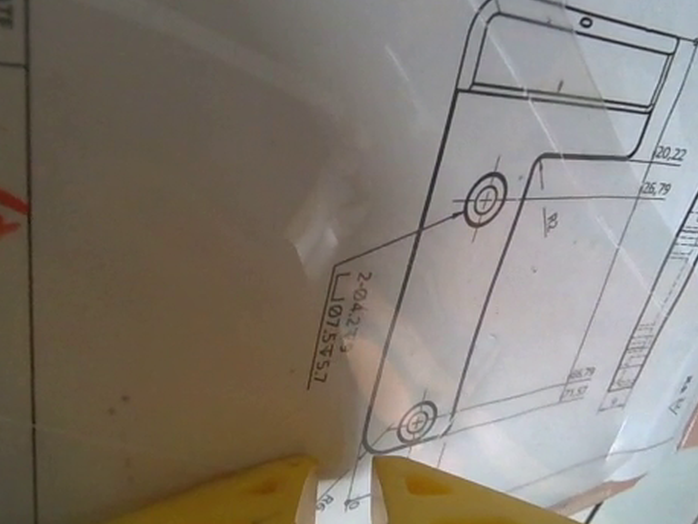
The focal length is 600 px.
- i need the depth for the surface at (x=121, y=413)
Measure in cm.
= 7.0
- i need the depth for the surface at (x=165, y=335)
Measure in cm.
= 6.9
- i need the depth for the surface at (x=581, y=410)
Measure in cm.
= 13.3
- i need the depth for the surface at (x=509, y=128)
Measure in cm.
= 8.4
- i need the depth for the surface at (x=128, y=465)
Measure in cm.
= 7.4
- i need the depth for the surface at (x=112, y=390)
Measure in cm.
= 6.8
